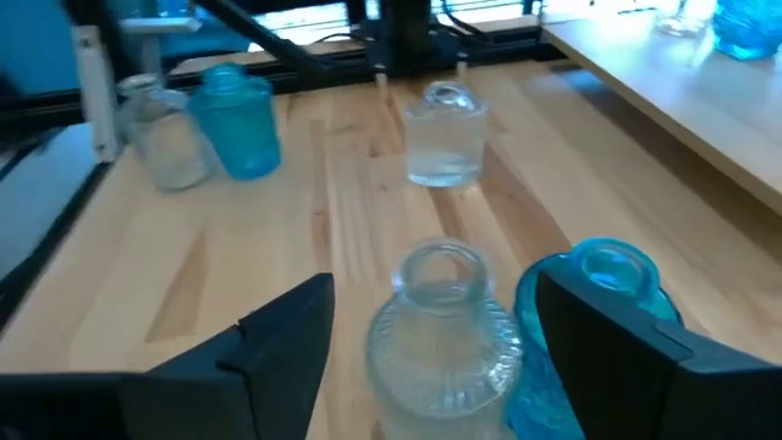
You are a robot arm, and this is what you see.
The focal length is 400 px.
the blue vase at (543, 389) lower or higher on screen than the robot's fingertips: lower
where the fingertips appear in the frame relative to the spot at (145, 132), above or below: below
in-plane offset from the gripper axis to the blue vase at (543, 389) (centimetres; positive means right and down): 4.7, 6.2
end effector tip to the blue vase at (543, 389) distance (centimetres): 8.2
